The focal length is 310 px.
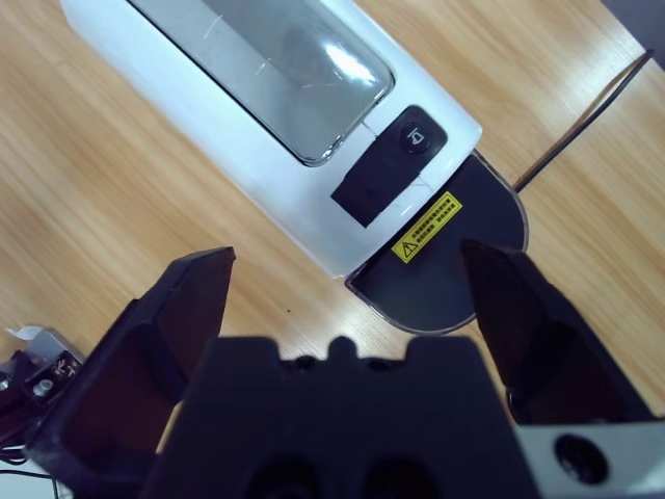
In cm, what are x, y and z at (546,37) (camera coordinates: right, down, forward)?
(22.4, -24.8, 33.0)

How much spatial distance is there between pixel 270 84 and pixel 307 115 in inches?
0.71

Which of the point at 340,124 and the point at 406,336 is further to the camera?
the point at 406,336

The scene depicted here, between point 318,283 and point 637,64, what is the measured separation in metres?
0.44

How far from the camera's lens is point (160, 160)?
13.07 inches

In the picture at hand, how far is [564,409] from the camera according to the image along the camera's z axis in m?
0.07

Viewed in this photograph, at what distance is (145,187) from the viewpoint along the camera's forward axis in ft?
1.09

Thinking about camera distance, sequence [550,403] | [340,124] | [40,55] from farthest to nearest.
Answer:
[40,55] → [340,124] → [550,403]

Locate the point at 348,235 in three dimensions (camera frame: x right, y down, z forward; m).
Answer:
(0.003, -0.012, 0.129)

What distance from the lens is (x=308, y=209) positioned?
0.429ft

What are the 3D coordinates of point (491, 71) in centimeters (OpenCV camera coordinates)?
(16.3, -20.9, 33.1)

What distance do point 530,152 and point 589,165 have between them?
2.74 inches

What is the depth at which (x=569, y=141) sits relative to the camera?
0.33 metres

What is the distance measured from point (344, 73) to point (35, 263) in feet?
1.35

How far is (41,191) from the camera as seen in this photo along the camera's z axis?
1.088ft

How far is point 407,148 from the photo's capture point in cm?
11.8

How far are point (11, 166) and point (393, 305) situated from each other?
0.45 metres

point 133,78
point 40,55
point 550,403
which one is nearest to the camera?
point 550,403

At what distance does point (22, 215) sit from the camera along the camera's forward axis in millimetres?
333

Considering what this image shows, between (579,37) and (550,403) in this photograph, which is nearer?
(550,403)

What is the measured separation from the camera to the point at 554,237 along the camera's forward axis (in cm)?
34.3

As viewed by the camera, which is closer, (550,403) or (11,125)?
(550,403)

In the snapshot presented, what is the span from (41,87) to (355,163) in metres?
0.42
